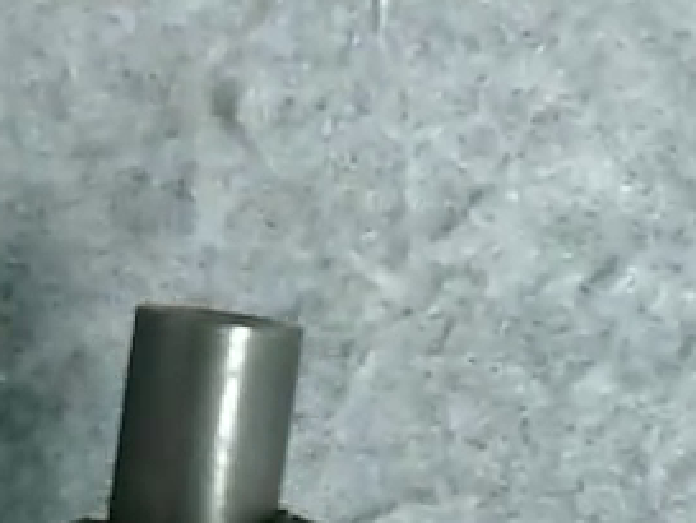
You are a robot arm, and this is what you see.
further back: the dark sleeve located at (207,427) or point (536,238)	Point (536,238)
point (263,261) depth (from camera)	8in
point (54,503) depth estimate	7in
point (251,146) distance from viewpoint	8in
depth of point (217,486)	5in
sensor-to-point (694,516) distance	8in
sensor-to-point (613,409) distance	8in
